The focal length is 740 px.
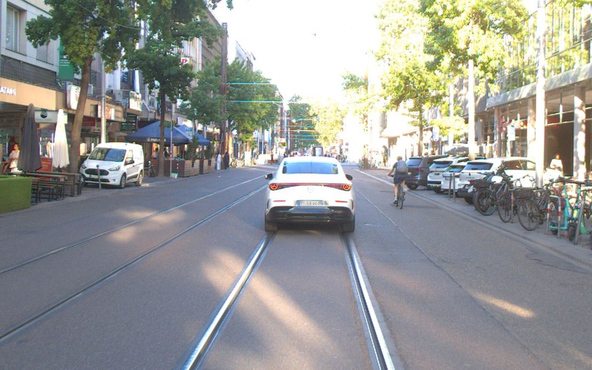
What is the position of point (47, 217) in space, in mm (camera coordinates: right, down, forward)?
(-5805, 718, 17665)

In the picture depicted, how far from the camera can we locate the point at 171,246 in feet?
40.7

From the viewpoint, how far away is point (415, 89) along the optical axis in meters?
43.0

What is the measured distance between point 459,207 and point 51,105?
55.5 ft

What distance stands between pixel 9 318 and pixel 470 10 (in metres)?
23.7

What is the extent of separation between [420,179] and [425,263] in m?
26.1

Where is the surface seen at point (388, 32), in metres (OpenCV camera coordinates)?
(5.54, -8.63, 43.55)

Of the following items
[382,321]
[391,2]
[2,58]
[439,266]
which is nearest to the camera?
[382,321]

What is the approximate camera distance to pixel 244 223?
16.4 metres

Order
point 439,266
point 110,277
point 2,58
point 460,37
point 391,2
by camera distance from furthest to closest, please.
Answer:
point 391,2 > point 2,58 > point 460,37 > point 439,266 > point 110,277

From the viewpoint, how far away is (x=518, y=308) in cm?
771

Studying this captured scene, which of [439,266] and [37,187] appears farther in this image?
[37,187]

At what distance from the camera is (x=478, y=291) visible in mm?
8566

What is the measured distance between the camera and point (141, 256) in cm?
1117

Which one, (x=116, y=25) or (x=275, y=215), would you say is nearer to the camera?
(x=275, y=215)

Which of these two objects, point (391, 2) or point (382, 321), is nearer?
point (382, 321)

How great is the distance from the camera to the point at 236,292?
8.31 meters

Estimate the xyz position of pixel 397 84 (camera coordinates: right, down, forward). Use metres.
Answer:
(5.58, -5.31, 40.39)

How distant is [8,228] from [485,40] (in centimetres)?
1869

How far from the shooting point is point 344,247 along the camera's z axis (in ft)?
41.4

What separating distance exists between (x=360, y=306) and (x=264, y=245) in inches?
208

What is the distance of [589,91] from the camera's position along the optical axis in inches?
1123

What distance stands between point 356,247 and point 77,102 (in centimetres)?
2390
